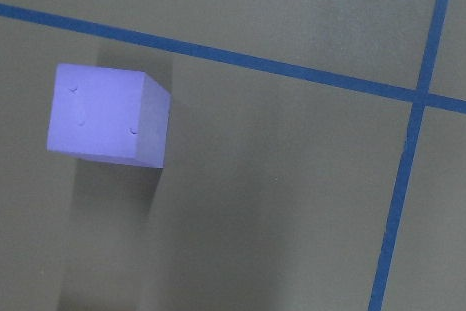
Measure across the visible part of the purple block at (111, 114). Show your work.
Real size: about 8.0 cm
Endpoints: (52, 108), (167, 121)
Apparent size = sqrt((167 - 52)^2 + (121 - 108)^2) = 116 px
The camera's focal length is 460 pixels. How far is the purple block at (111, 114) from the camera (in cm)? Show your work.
Distance = focal length * real size / apparent size = 460 * 8.0 / 116 = 31.7 cm
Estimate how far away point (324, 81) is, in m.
0.370
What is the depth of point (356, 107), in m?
0.369
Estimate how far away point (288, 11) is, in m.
0.372
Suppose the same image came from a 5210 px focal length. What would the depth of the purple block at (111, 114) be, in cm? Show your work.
Distance = focal length * real size / apparent size = 5210 * 8.0 / 116 = 359.3 cm
